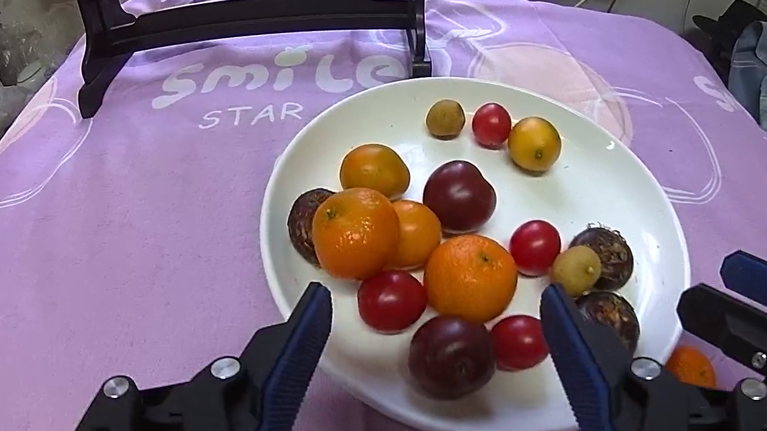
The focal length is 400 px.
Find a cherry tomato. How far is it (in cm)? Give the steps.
Location: (392, 301)
Edges: (361, 316), (422, 286)
Size in the image = √((422 - 361)² + (316 - 286)²) = 68 px
Physical size ≈ 3.2 cm
Distance = focal length · physical size / size in the image = 400 · 3.2 / 68 = 18.8 cm
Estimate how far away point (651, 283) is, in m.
0.217
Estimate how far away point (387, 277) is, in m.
0.179
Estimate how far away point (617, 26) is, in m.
0.479
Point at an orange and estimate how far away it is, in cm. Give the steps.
Location: (471, 274)
Edges: (426, 267), (515, 287)
Size in the image = √((515 - 426)² + (287 - 267)²) = 91 px
Physical size ≈ 4.3 cm
Distance = focal length · physical size / size in the image = 400 · 4.3 / 91 = 18.9 cm
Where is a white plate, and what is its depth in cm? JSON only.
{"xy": [597, 181], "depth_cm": 27.8}
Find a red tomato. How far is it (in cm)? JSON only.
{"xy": [518, 342], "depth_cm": 17.0}
